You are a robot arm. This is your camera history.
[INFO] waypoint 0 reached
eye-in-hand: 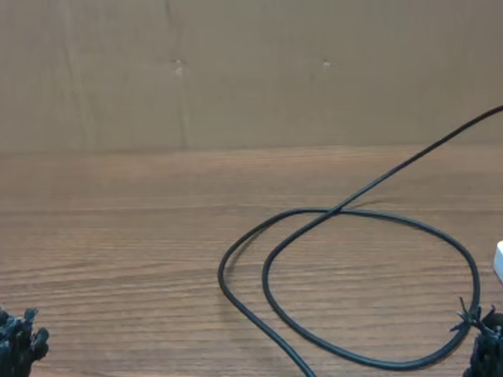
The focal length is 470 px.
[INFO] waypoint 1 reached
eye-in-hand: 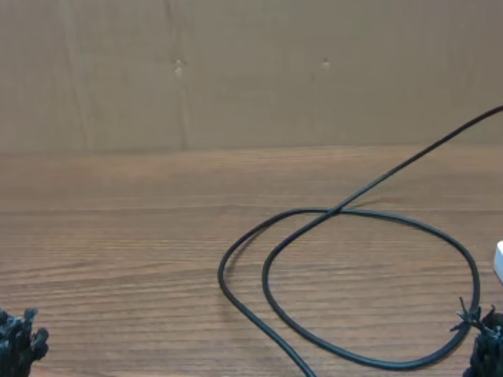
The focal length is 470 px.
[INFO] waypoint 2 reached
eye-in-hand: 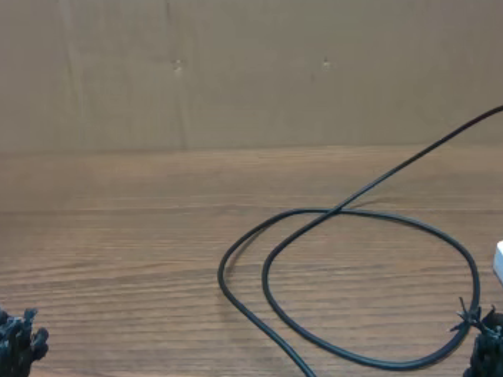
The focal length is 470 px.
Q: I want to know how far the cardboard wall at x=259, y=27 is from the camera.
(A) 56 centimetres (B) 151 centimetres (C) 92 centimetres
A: (A)
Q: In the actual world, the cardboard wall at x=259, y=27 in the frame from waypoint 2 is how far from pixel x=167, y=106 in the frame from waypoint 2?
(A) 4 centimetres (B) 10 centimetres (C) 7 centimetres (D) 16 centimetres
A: (D)
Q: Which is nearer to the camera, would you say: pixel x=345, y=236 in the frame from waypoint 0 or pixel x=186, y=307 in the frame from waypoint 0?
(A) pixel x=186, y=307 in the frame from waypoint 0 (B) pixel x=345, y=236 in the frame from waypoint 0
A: (A)
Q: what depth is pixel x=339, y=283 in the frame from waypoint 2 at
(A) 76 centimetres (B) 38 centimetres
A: (B)
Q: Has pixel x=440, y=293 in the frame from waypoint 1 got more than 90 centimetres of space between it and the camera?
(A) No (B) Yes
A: (A)
